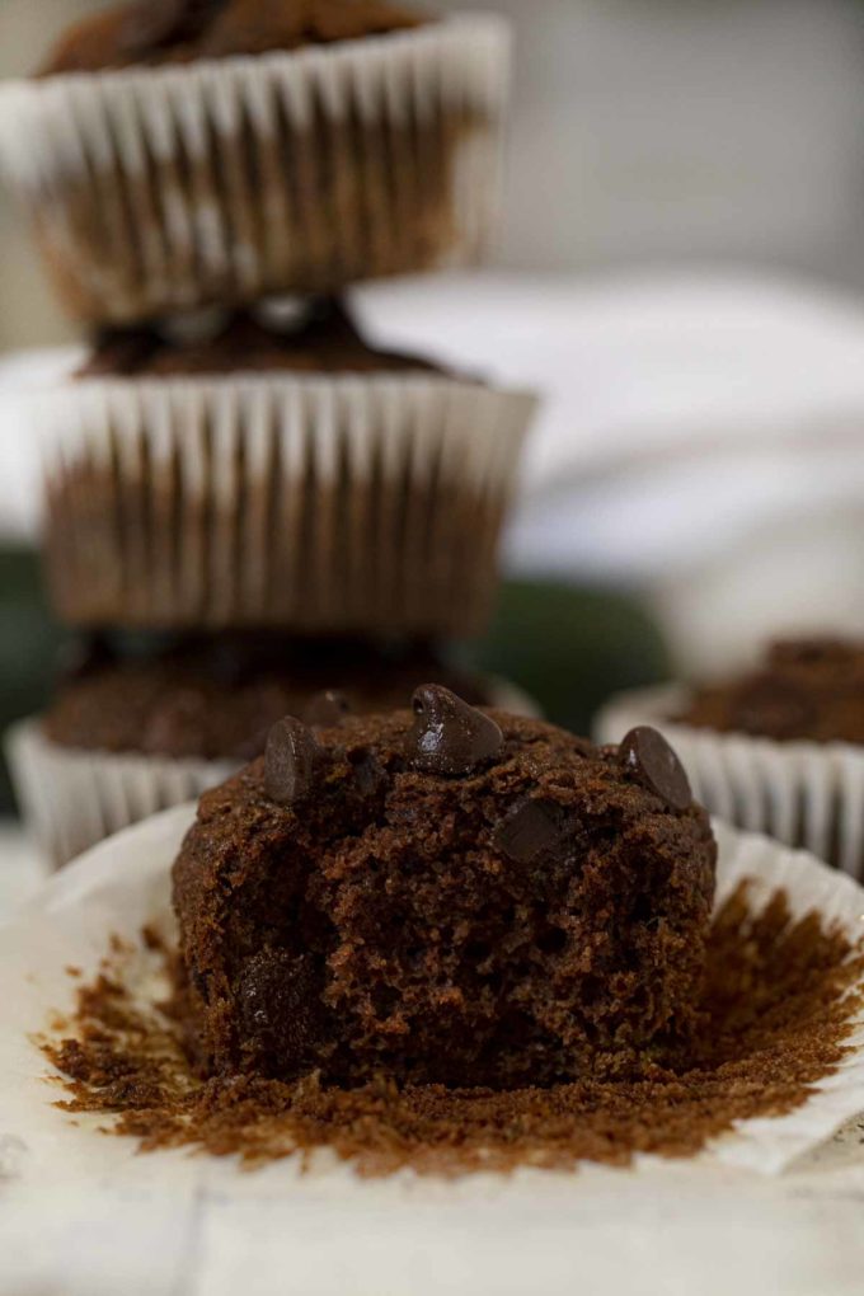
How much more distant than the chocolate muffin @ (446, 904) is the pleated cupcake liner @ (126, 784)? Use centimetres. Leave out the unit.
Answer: 9.1
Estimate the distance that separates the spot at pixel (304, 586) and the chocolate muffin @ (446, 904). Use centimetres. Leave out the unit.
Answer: 9.8
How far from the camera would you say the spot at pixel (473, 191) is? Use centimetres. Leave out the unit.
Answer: 32.7
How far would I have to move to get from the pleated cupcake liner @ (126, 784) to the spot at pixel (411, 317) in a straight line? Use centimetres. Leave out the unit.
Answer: 14.7
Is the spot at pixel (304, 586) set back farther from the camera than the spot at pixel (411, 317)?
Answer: No.
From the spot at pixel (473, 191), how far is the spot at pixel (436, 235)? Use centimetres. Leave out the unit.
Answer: 0.9
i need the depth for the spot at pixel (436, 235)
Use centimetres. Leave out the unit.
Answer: 32.5
